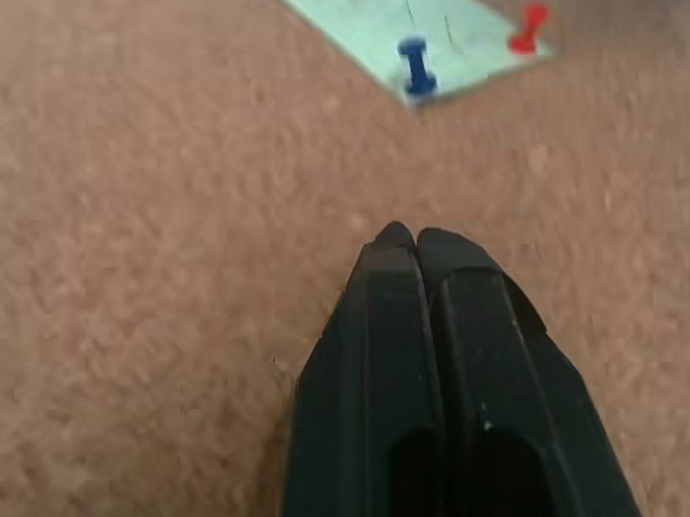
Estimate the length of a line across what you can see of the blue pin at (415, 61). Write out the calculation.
Actual size ≈ 1.5 cm
Endpoints: (410, 36), (423, 96)
Size in the image = √((423 − 410)² + (96 − 36)²) = 61 px
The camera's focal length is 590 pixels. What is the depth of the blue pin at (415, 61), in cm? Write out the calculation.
Distance = focal length × actual size ÷ size in the image = 590 × 1.5 ÷ 61 = 14.5 cm
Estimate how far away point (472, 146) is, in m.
0.130
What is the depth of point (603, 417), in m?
0.091
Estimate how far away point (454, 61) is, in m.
0.152
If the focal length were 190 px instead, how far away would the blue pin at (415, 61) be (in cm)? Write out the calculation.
Distance = focal length × actual size ÷ size in the image = 190 × 1.5 ÷ 61 = 4.7 cm
